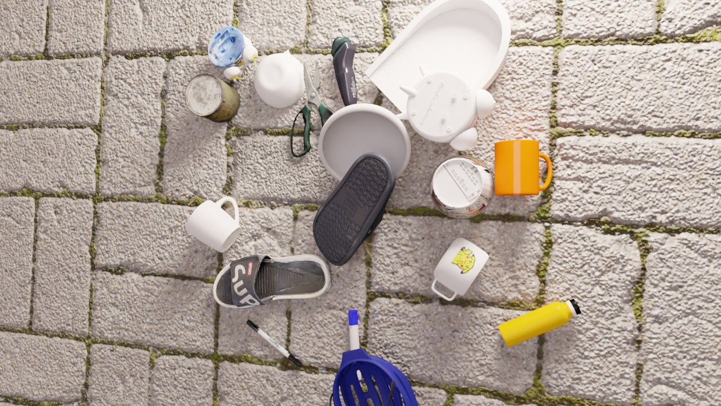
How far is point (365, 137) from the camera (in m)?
0.968
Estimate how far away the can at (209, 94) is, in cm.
109.8
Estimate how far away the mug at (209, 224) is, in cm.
109.6
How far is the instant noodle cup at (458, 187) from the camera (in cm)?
94.4
